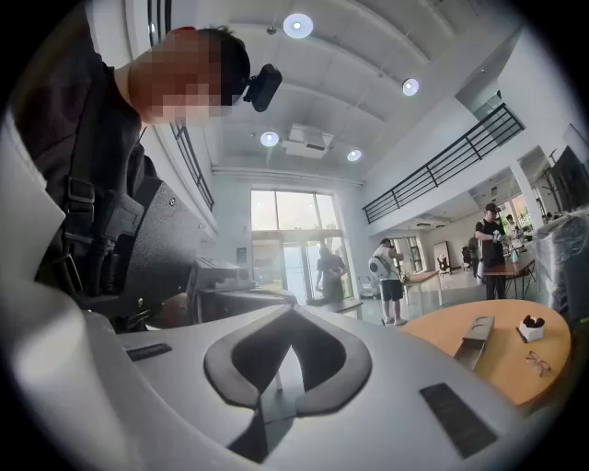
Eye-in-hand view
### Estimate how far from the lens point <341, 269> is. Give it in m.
Roughly 3.053 metres.

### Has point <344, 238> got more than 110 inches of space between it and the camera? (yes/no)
Yes

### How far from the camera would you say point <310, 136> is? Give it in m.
It's roughly 4.434 metres from the lens.

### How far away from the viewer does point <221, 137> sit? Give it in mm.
Close to 4383 millimetres.

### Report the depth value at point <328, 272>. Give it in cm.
300.1 centimetres or so.

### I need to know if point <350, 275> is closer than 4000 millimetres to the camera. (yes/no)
No

